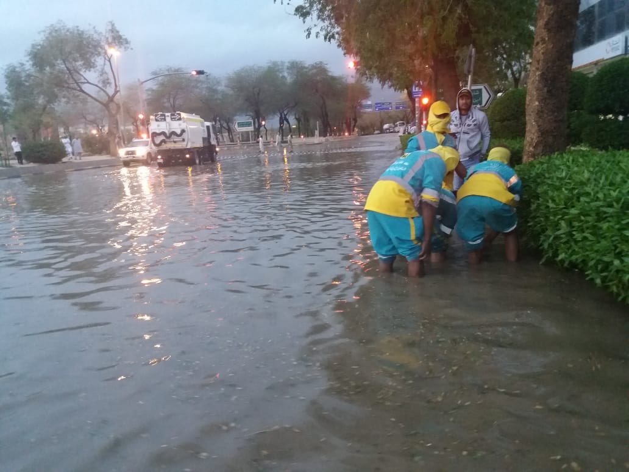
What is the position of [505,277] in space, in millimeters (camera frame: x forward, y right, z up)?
(5848, 1869, -408)

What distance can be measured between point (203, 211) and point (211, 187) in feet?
18.7

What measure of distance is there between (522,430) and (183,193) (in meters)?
13.5

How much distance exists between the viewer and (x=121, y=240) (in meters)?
8.96

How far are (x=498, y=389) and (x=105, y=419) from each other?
227 centimetres

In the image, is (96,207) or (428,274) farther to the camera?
(96,207)

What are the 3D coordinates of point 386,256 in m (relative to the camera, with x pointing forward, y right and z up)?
(6.04, 0.72, -0.21)

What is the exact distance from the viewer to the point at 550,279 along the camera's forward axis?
571 centimetres

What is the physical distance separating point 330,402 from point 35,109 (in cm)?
6008

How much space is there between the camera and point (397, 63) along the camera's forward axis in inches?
695

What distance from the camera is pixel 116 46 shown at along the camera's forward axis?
177 feet

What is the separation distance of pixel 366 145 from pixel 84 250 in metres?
38.1

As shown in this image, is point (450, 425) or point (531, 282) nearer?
point (450, 425)

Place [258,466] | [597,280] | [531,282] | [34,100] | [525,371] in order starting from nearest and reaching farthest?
1. [258,466]
2. [525,371]
3. [597,280]
4. [531,282]
5. [34,100]

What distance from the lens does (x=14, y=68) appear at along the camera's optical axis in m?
53.0

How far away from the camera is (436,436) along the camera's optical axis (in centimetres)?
302

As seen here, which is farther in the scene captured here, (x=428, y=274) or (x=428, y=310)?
(x=428, y=274)

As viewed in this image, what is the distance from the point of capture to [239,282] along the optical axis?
6.19m

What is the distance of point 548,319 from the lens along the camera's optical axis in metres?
4.61

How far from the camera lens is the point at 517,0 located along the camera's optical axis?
14.7m

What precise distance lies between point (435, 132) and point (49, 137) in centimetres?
8082

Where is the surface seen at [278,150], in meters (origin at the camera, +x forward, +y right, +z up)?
(48.38, -2.88, 6.93)

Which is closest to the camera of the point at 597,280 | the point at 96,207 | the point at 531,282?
the point at 597,280
